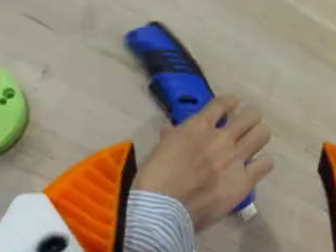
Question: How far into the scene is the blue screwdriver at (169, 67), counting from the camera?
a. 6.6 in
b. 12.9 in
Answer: b

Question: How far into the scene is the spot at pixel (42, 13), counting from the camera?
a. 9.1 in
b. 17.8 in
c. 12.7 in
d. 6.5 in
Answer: c

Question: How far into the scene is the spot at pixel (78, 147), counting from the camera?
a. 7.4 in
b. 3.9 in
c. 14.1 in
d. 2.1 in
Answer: c

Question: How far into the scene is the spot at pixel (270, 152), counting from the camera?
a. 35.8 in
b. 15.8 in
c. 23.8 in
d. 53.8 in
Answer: b

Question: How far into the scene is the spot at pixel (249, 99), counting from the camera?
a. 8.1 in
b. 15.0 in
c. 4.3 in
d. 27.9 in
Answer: b

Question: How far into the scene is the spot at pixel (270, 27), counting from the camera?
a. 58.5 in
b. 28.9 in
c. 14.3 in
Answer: c

